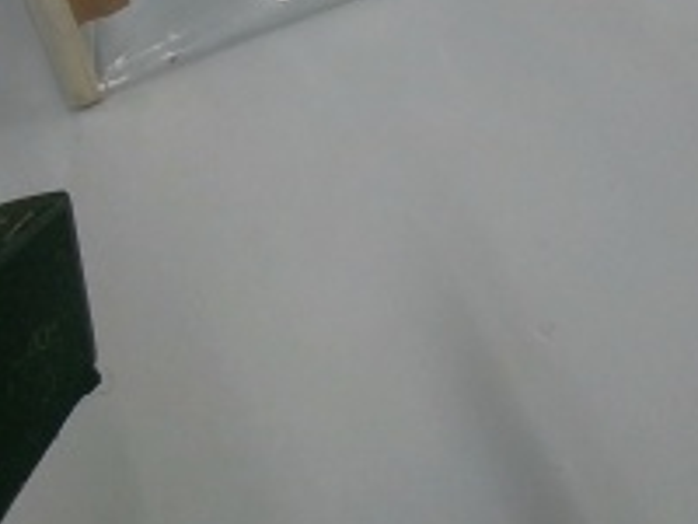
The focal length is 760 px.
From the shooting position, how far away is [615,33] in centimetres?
24.0

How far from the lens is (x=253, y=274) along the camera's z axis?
0.21 metres

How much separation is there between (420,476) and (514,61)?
0.13m

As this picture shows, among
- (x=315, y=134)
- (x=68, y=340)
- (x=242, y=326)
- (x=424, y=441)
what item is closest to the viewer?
(x=68, y=340)

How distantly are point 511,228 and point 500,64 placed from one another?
0.06m

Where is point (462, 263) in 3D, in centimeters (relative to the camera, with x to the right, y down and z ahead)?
(3.1, 0.0, 20.6)

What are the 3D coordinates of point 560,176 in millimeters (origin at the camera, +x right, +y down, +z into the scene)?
(61, -25, 216)

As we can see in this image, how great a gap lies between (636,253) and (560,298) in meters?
0.03

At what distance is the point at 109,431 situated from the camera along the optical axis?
0.639 feet

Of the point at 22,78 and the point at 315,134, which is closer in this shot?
the point at 315,134

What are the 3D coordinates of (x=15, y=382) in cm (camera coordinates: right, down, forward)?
(-3.2, 1.1, 7.5)

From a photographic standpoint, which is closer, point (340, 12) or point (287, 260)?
point (287, 260)

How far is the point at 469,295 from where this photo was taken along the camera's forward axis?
20.1 centimetres

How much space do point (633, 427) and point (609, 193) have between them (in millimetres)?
67

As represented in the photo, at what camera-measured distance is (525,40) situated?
0.24 m

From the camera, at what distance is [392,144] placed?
0.748 feet

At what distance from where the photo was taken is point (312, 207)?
0.22m

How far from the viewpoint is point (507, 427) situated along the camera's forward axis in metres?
0.18

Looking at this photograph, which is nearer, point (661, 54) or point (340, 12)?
point (661, 54)

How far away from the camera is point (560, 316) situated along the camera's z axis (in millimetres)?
195

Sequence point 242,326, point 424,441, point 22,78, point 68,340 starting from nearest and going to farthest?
point 68,340 → point 424,441 → point 242,326 → point 22,78

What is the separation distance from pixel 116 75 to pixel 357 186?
9.3cm

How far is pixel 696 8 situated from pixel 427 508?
183mm
